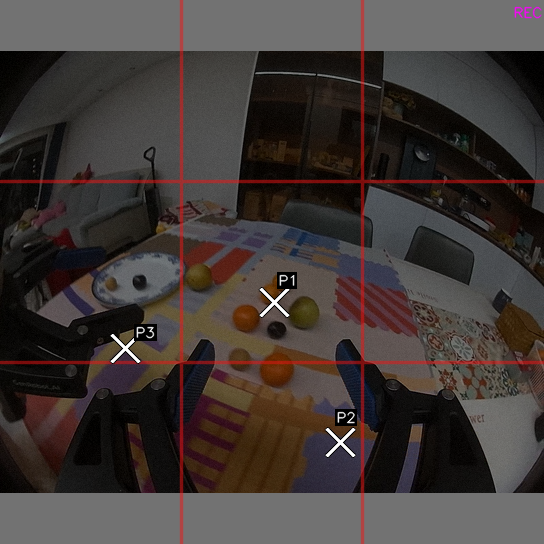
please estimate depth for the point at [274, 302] 14.6 in
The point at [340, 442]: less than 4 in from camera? nope
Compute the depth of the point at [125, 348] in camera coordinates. 9.2 in
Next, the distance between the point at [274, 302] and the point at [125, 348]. 10.2 in
